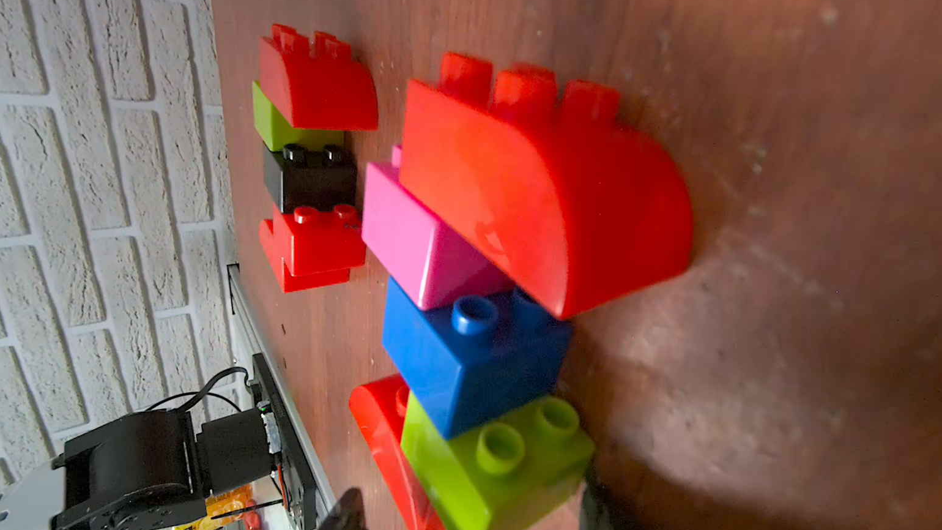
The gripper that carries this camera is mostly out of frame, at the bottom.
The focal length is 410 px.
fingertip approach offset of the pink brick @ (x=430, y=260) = 1.3 cm
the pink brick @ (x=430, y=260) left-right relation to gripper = left
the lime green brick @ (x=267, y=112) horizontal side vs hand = left
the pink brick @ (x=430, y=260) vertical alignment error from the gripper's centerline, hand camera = 5.4 cm up
